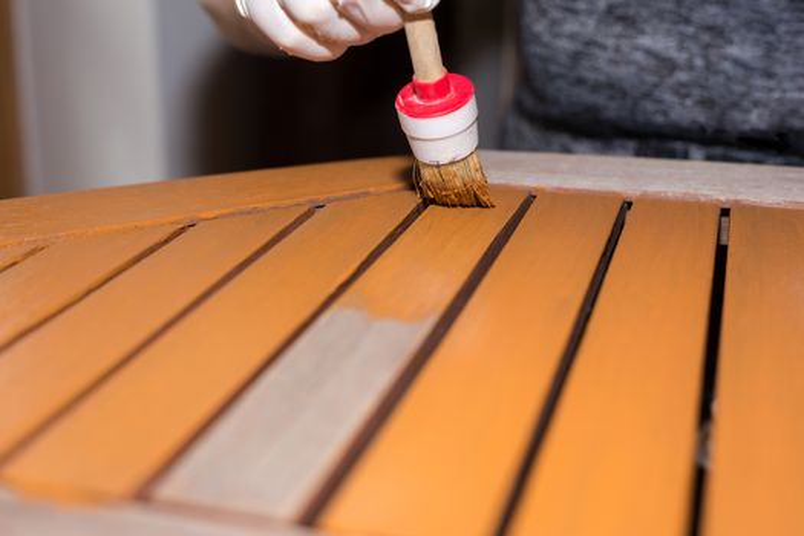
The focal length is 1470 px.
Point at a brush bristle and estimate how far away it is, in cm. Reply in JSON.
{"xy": [454, 183], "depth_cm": 84.9}
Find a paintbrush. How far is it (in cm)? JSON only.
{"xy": [441, 124], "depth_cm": 83.0}
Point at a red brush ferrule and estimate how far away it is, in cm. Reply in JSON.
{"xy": [435, 97], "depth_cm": 83.6}
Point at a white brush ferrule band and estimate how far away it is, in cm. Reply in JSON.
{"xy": [443, 135], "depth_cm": 83.4}
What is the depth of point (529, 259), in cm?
77.6
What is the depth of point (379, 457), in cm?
61.0
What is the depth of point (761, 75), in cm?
102.6
